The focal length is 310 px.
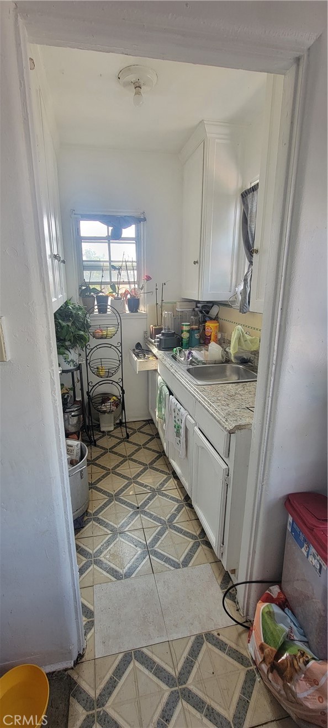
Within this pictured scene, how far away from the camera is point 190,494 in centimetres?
192

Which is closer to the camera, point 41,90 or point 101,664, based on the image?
point 101,664

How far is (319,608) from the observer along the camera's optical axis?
1.00 metres

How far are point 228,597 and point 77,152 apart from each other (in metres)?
3.16

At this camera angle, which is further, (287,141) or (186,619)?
(186,619)

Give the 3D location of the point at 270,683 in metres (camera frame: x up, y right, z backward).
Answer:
(-1.09, 0.36, -1.07)

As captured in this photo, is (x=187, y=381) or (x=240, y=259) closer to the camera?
(x=187, y=381)

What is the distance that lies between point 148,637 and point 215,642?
281 millimetres

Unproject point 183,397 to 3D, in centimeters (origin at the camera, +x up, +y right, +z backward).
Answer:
(-20, 12, -192)

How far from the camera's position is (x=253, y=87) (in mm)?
1684

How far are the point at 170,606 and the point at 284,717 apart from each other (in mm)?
544

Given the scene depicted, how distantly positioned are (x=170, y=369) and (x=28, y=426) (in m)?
1.29

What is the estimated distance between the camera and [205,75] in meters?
1.57

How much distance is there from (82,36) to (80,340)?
1594mm

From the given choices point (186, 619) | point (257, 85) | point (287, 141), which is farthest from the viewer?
point (257, 85)

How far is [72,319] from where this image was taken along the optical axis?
7.29 ft

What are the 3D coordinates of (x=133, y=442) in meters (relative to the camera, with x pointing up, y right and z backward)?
(-0.72, -0.27, -2.85)

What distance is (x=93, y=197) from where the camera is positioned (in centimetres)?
263

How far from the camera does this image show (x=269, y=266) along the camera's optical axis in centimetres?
104

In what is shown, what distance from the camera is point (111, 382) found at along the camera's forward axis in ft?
9.93

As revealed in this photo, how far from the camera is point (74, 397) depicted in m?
2.48

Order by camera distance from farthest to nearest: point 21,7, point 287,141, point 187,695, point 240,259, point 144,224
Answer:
1. point 144,224
2. point 240,259
3. point 187,695
4. point 287,141
5. point 21,7

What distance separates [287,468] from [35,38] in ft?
4.87
